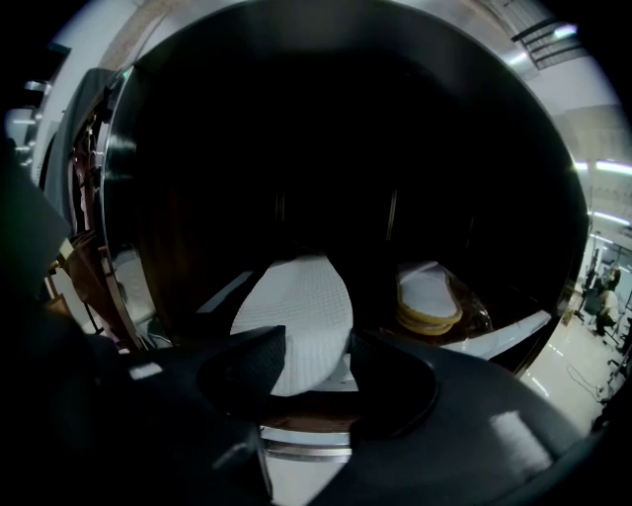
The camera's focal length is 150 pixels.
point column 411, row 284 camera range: 19.5 centimetres
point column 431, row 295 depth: 16.1 centimetres
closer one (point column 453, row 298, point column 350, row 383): Point column 350, row 383
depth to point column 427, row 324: 13.4 centimetres
